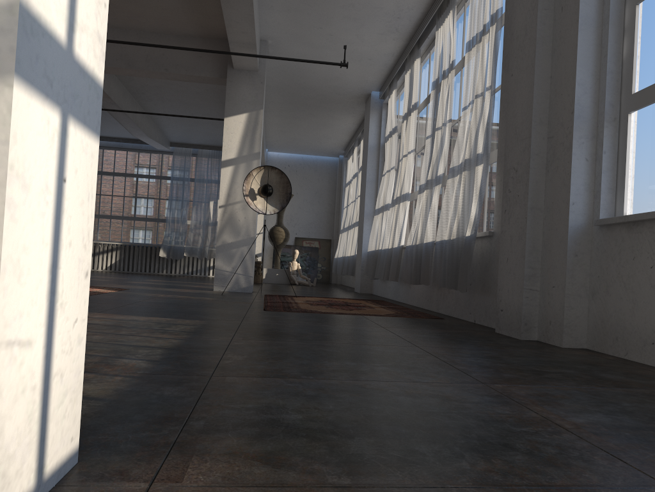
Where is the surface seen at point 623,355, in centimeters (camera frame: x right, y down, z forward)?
(165, 59, 343)

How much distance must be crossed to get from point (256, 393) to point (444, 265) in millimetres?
4035

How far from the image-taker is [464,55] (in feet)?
21.8

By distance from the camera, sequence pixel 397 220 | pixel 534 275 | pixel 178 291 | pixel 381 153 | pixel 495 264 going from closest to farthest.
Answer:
pixel 534 275 → pixel 495 264 → pixel 178 291 → pixel 397 220 → pixel 381 153

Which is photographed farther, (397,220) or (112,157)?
(112,157)

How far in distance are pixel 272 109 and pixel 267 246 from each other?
5808 mm

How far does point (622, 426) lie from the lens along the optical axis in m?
1.76

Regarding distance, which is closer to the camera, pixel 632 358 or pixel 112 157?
pixel 632 358

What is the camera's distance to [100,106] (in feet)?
3.95

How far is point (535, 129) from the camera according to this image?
419 cm

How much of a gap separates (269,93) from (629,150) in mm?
9113

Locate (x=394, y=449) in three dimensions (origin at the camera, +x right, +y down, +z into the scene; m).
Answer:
(0.11, 0.47, 1.40)

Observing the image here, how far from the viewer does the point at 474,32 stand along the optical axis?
19.6 feet

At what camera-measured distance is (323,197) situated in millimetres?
17953

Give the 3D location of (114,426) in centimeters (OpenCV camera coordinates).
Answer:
(-61, 43, 146)

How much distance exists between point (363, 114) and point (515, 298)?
9274 mm

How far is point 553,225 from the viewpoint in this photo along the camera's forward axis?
13.2 ft

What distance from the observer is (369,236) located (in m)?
11.2

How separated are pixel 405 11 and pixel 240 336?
5859 mm

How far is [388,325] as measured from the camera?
15.3ft

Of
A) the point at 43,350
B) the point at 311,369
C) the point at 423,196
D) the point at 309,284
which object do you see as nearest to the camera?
the point at 43,350

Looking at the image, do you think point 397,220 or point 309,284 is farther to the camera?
point 309,284

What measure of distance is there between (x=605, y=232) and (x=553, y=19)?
67.0 inches
